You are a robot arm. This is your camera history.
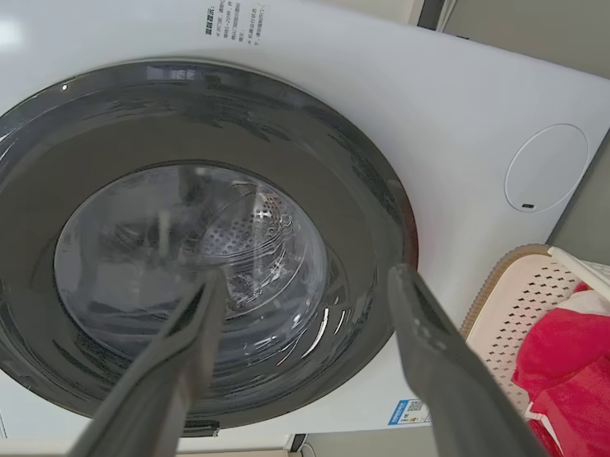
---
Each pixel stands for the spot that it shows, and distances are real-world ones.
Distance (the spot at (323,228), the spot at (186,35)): 9 inches.
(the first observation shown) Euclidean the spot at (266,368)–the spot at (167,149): 14 inches.
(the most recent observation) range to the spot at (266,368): 23 inches.
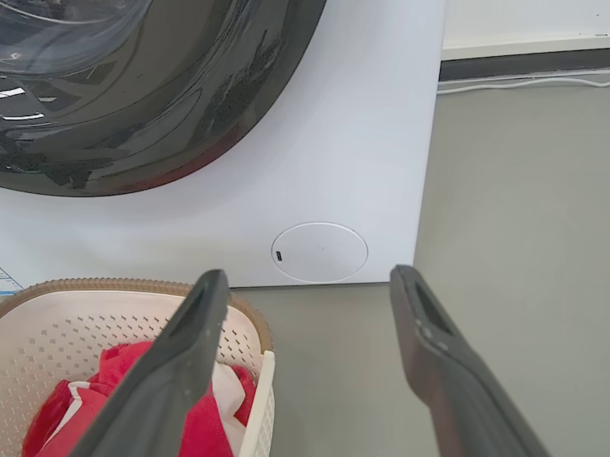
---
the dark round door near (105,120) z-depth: 13 inches.
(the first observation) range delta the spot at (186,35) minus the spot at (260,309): -7 inches.
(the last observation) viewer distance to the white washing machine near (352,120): 15 inches.
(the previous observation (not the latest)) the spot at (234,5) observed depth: 16 inches.
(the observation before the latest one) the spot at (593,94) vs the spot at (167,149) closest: The spot at (167,149).
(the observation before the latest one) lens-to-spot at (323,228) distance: 18 inches.
